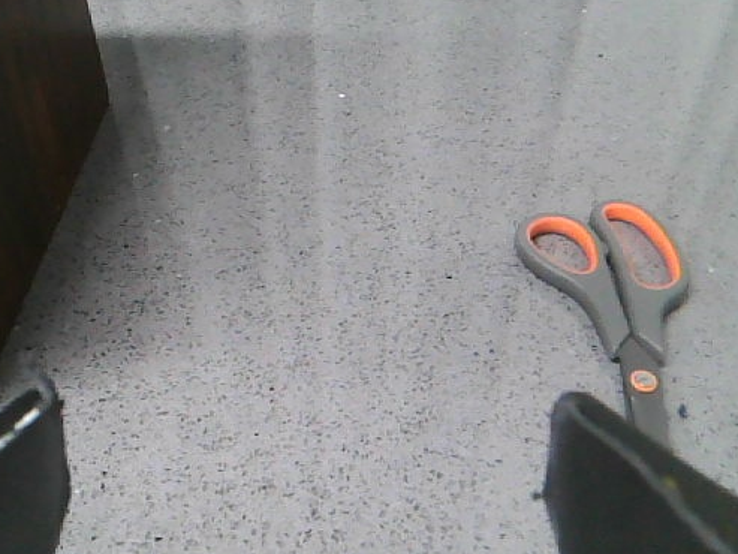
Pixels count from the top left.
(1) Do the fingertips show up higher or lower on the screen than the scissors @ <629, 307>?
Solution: The fingertips are lower in the photo.
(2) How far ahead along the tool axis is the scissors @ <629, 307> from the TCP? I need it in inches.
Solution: 8 inches from the fingertips.
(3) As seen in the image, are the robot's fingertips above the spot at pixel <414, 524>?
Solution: Yes.
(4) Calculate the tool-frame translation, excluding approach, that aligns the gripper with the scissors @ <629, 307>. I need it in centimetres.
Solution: You'd move 14 centimetres to the right and 8 centimetres down.
